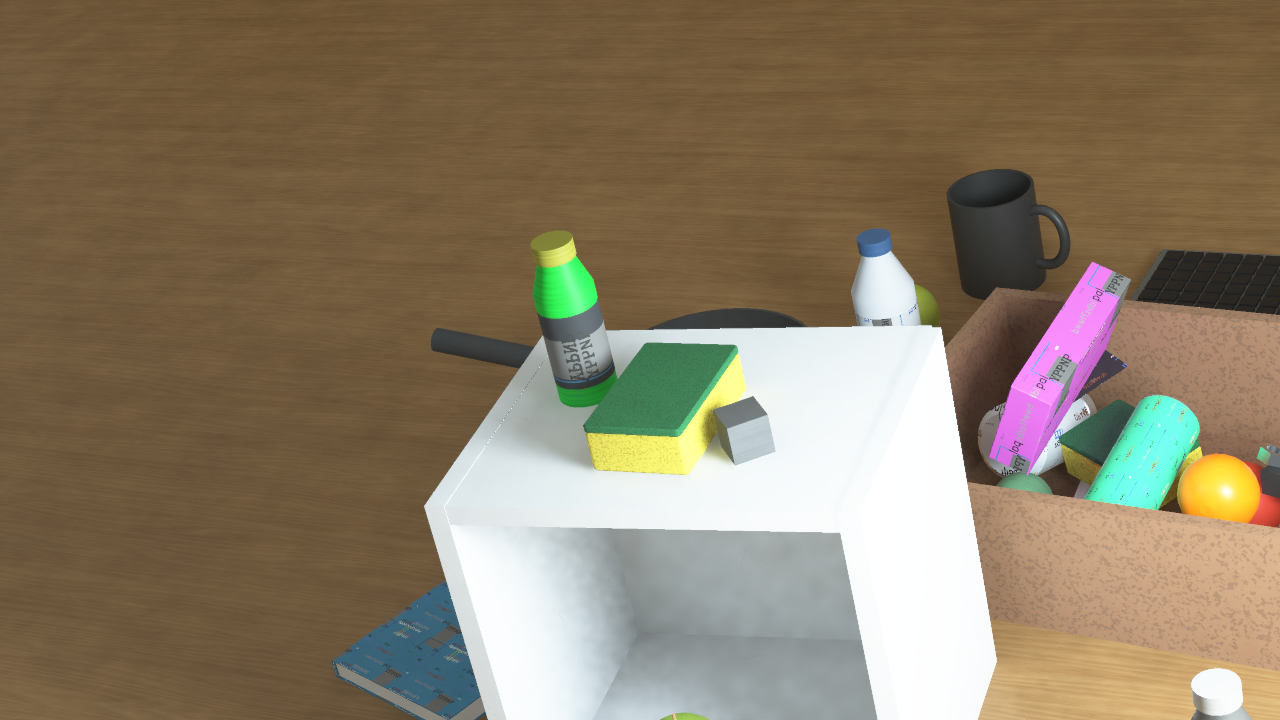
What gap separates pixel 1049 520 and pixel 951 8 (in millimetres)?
1318

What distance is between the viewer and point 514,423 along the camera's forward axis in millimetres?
1703

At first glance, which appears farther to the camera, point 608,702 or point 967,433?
point 967,433

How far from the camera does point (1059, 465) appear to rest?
2045 millimetres

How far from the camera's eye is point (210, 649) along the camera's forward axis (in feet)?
6.81

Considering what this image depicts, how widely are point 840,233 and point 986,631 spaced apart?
787 mm

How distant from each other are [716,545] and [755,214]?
794mm

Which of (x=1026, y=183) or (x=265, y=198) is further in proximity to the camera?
(x=265, y=198)

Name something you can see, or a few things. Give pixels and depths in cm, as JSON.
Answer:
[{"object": "box", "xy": [1058, 368], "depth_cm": 188.7}, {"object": "sponge", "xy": [664, 408], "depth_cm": 160.3}]

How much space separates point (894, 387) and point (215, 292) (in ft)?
4.14

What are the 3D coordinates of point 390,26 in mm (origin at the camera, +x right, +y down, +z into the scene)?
(-349, -467, 3358)

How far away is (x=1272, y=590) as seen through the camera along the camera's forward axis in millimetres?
1721

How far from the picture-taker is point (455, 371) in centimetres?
242.7

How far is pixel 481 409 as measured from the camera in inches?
92.39

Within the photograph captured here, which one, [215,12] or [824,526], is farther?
[215,12]

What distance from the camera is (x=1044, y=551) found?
1.82 m

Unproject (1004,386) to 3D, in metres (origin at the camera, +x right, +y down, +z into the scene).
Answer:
(0.319, 0.023, 2.101)

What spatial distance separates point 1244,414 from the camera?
201.0 cm
